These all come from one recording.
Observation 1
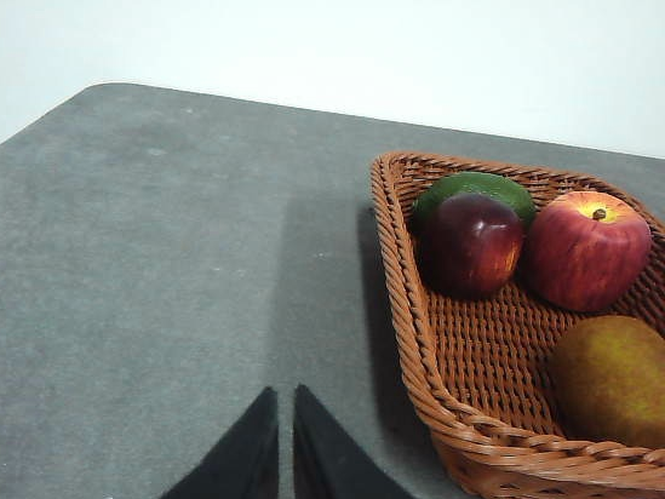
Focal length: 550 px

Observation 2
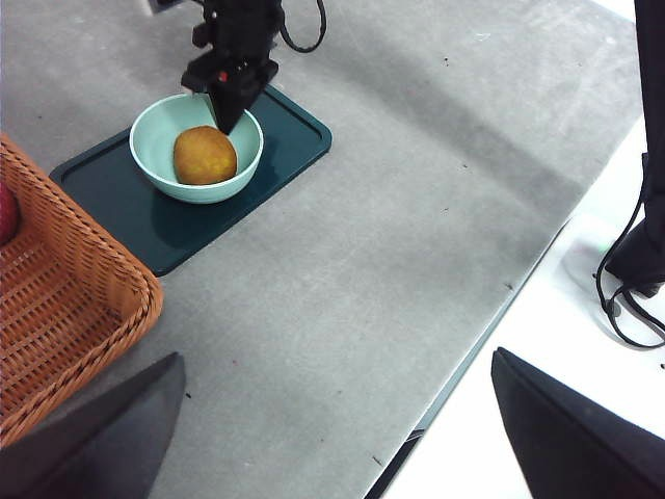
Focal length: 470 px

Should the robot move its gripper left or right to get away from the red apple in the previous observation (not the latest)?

left

